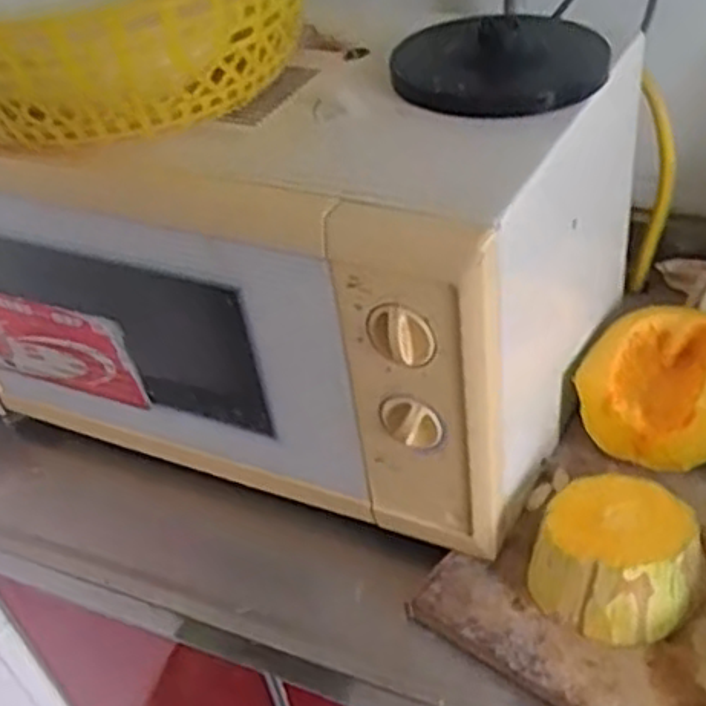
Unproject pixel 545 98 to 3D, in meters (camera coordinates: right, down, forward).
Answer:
(0.133, -0.172, 0.621)

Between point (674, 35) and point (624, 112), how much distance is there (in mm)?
117

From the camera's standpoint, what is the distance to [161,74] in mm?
572

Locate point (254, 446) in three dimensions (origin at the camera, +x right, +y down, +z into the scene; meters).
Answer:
(-0.075, 0.074, 0.707)

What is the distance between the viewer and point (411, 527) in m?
0.687

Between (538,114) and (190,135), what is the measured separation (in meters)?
0.233

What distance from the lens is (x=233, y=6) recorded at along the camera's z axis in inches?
22.41

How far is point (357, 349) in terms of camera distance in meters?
0.591

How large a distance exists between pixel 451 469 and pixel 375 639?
14.6 centimetres

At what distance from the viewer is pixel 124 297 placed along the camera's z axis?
702mm

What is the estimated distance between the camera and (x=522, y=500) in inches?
27.52

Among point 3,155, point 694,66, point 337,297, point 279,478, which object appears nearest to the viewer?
point 337,297

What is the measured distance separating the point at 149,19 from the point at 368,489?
0.349 m

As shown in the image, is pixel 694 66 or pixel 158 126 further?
pixel 694 66

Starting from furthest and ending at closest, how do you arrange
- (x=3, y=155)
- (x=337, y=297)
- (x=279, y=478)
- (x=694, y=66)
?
(x=694, y=66) > (x=279, y=478) > (x=3, y=155) > (x=337, y=297)

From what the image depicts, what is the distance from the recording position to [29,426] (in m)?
0.846

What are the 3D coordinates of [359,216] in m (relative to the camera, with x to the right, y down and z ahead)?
(0.005, -0.080, 0.545)

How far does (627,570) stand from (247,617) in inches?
11.42

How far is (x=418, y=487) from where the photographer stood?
65.0 centimetres

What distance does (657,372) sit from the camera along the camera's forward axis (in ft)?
2.534

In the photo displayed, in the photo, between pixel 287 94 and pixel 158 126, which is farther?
pixel 287 94

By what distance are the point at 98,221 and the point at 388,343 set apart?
0.699 ft
